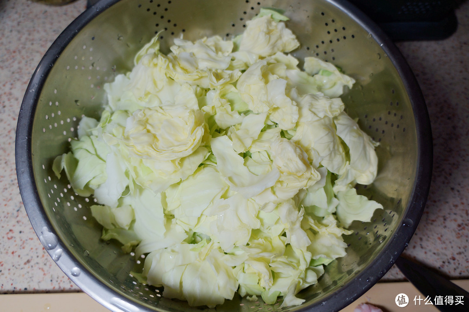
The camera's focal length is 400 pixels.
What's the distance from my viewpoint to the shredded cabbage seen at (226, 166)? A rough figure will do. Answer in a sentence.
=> It's roughly 254 mm from the lens.
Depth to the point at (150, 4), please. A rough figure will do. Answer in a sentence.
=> The depth is 287 mm.
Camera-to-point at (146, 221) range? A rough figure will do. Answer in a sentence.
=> It's 269 mm away.
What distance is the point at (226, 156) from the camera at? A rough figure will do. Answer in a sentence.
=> I'd say 257 mm.
